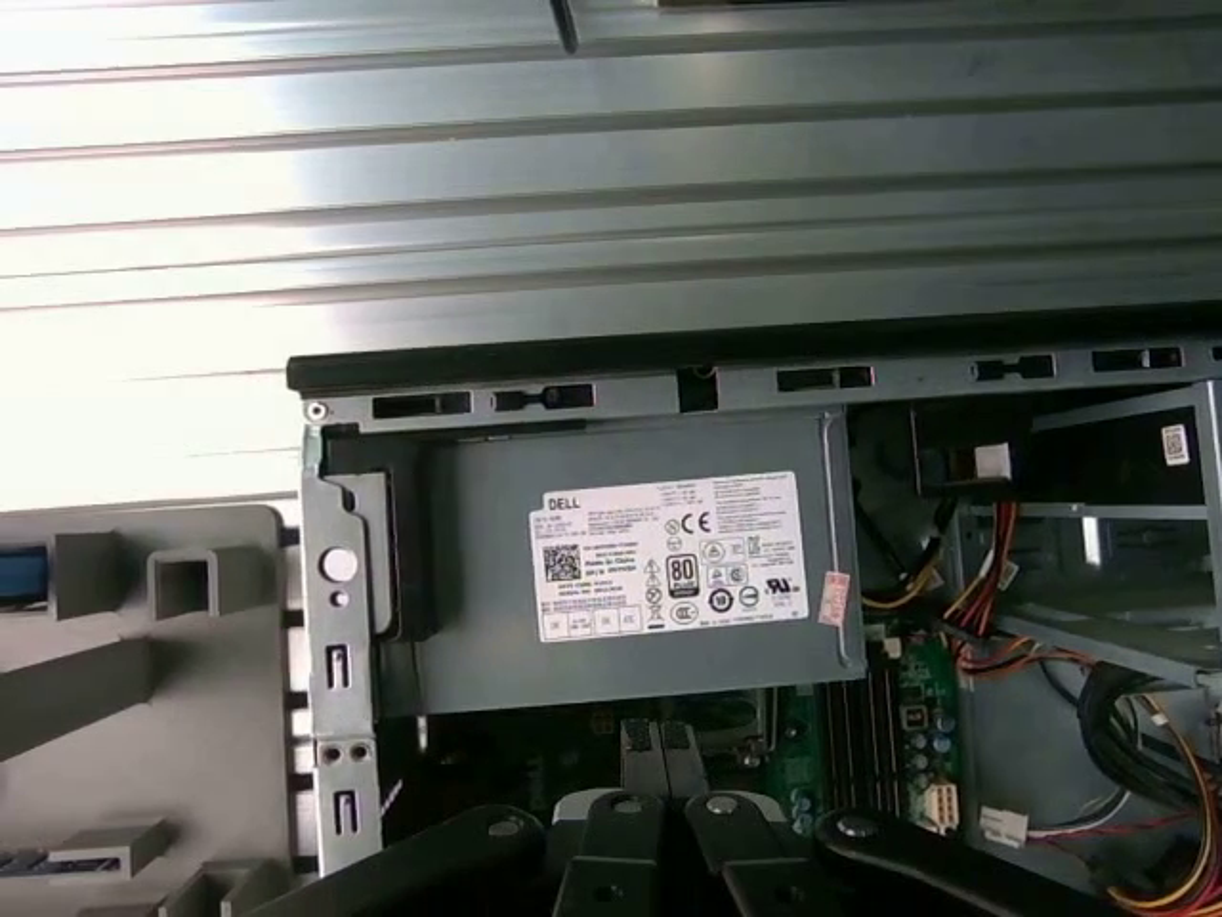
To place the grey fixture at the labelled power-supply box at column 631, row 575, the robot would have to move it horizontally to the right in the image.
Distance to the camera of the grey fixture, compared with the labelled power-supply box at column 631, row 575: farther.
